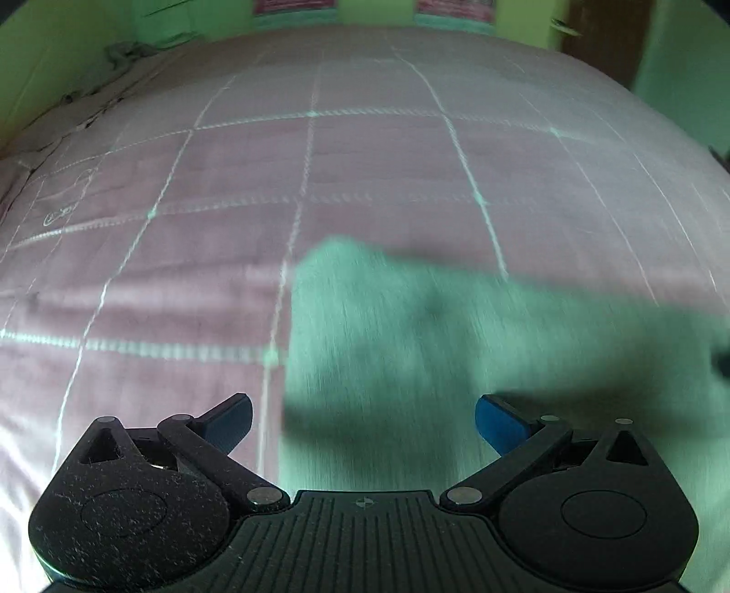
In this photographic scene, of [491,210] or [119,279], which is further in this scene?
[491,210]

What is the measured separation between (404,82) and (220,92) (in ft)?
0.912

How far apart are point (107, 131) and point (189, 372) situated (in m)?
0.512

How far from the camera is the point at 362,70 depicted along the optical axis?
43.8 cm

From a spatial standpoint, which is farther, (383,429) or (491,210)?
(491,210)

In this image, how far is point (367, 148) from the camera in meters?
0.291

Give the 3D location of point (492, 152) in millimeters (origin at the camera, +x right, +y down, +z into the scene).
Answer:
(129, -159, 295)

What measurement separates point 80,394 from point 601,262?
378mm

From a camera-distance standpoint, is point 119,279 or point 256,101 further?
point 256,101

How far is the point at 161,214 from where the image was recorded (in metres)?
0.247

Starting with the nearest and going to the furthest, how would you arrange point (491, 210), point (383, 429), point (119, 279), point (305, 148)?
point (383, 429) < point (119, 279) < point (491, 210) < point (305, 148)

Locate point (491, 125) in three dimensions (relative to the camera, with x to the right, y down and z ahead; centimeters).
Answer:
(14.8, -21.5, 32.9)

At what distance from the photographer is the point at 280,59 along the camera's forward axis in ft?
1.681

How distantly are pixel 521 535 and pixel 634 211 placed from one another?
36.8cm

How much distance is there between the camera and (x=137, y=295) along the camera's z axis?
0.633 feet

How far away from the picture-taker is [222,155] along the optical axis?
0.291 meters

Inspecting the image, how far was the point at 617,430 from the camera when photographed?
0.072 metres

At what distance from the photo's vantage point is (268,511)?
0.058 metres

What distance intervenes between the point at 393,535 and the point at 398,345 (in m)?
0.105

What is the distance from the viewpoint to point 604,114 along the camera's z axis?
0.422 meters

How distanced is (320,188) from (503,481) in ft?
0.802

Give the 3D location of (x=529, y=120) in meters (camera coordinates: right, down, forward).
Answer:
(0.216, -0.248, 0.349)

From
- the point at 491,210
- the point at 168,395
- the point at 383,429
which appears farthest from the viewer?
the point at 491,210
